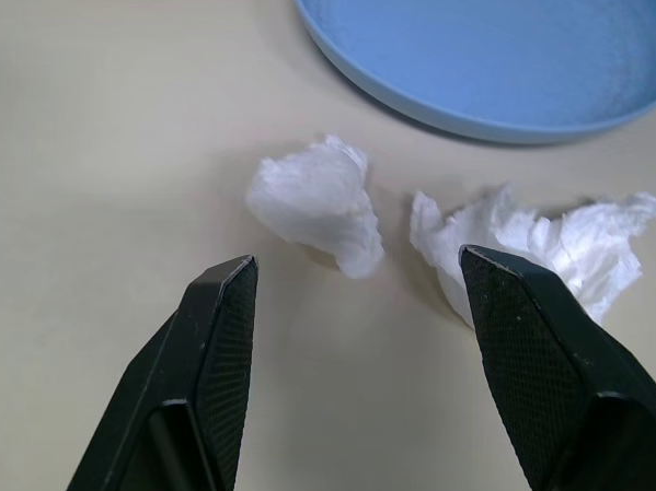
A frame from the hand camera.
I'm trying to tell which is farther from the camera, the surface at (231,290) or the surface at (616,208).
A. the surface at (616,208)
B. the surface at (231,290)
A. the surface at (616,208)
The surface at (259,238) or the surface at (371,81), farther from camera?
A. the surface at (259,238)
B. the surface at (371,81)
B. the surface at (371,81)
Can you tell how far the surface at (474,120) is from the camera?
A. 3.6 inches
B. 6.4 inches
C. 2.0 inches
B. 6.4 inches
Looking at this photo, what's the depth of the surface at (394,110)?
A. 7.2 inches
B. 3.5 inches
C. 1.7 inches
A. 7.2 inches
